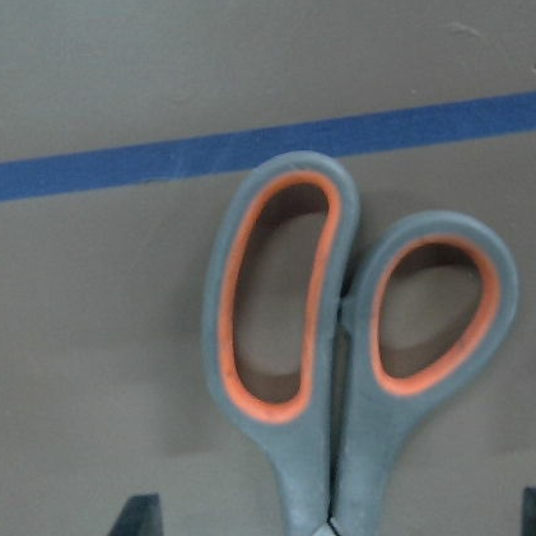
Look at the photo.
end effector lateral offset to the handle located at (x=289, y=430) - left: 13 mm
